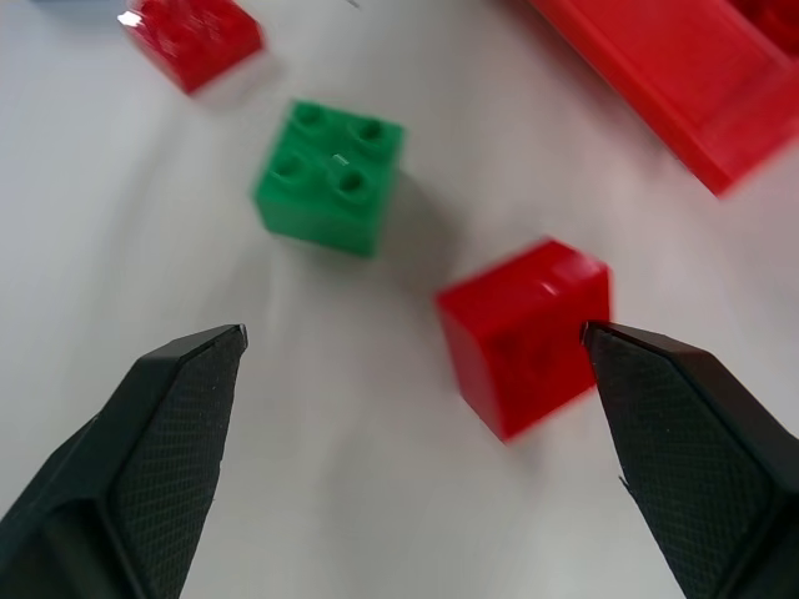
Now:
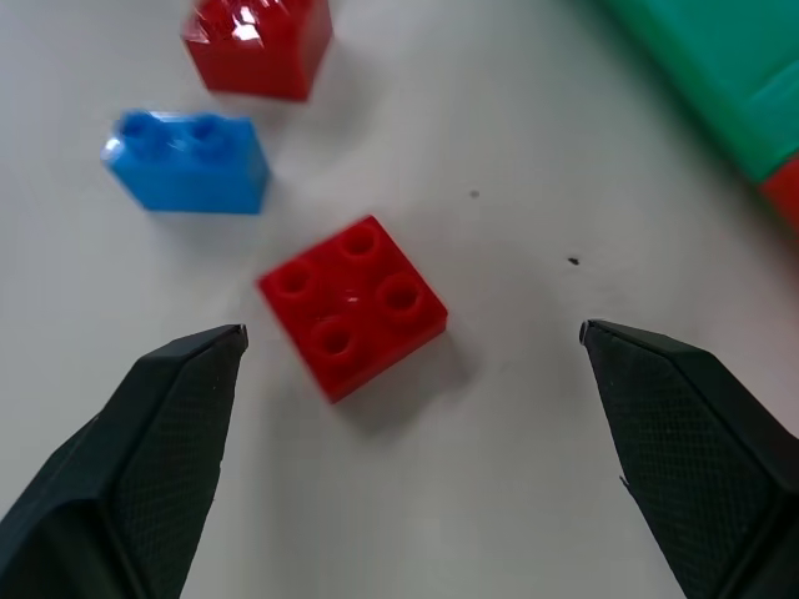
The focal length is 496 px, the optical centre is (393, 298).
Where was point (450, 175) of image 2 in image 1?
out of view
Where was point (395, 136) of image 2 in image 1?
out of view
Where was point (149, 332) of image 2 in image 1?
[58, 97]
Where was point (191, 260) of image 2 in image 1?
[84, 52]
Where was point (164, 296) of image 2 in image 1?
[66, 76]
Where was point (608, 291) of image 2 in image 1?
[386, 41]
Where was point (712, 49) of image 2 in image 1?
out of view
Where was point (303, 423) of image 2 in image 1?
[182, 135]
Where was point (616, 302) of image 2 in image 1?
[391, 46]
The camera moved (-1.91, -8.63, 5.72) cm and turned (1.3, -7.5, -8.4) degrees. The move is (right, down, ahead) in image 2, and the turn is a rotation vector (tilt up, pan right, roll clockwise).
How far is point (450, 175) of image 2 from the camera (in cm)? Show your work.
Same point in image 1: out of view, so can't triangulate
Depth ≈ 13.7 cm
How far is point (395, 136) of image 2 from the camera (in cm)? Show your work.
Same point in image 1: out of view, so can't triangulate
Depth ≈ 14.2 cm
